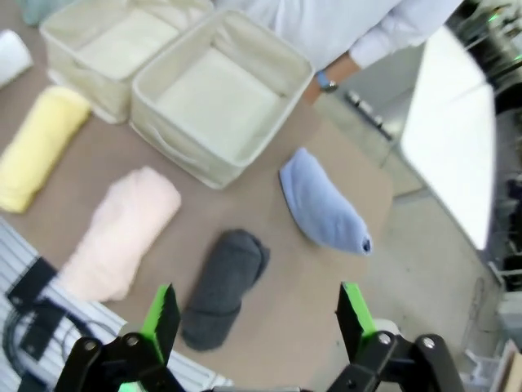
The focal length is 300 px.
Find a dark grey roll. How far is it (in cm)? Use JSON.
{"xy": [224, 286], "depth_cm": 43.8}
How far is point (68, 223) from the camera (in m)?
0.422
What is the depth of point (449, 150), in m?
0.908
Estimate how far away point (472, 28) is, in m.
2.760
